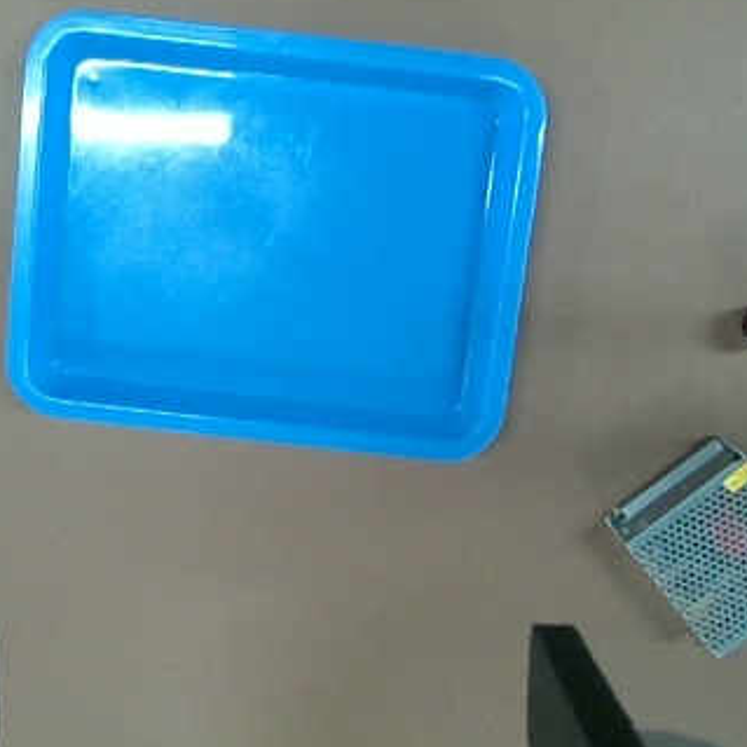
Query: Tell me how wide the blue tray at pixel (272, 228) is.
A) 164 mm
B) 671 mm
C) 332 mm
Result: C
